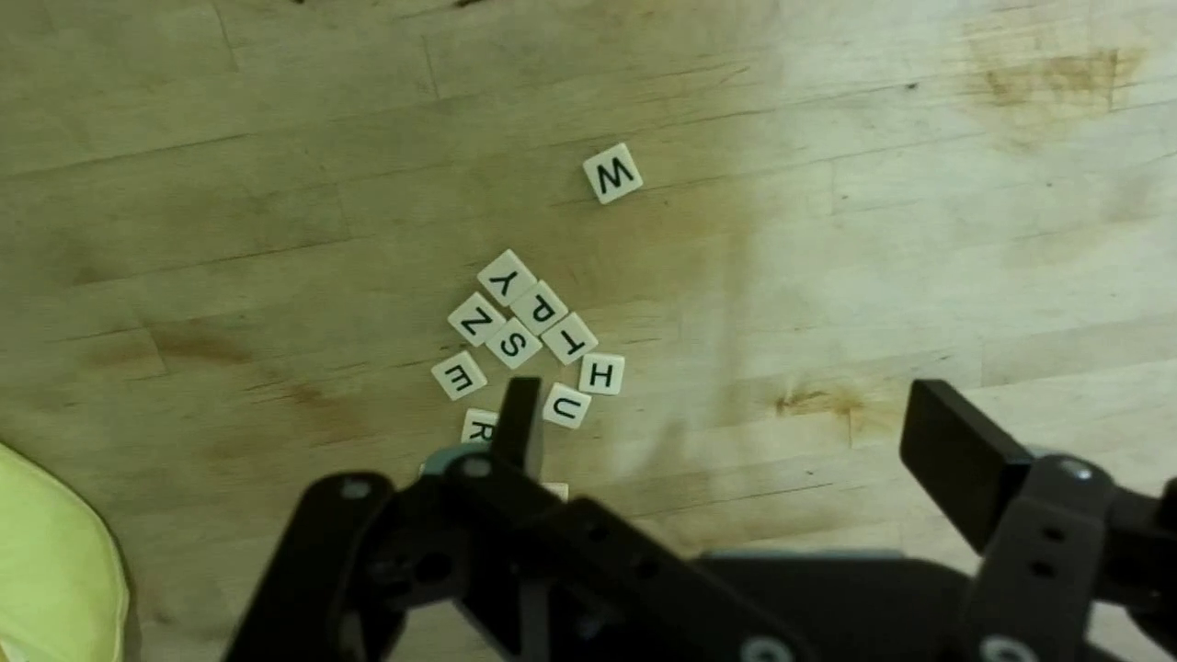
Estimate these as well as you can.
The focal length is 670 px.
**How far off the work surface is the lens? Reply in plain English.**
The camera is 10.8 inches above the work surface.

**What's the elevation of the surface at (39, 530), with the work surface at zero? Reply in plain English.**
Measured up from the work surface, the surface at (39, 530) is at 0.9 inches.

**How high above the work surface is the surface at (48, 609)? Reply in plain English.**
Relative to the work surface, the height of the surface at (48, 609) is 1.5 inches.

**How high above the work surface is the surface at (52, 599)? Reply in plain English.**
Relative to the work surface, the height of the surface at (52, 599) is 1.4 inches.

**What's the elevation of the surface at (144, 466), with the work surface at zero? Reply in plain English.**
Measured up from the work surface, the surface at (144, 466) is at 0.0 inches.

